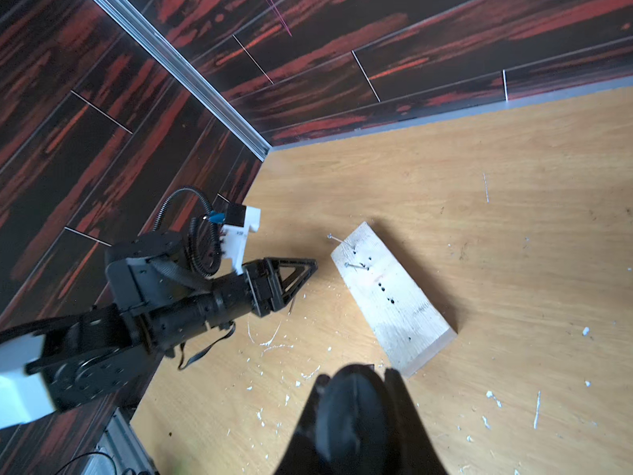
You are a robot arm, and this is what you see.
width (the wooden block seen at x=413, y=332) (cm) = 8
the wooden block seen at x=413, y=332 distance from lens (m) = 0.31
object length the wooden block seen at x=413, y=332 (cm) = 20
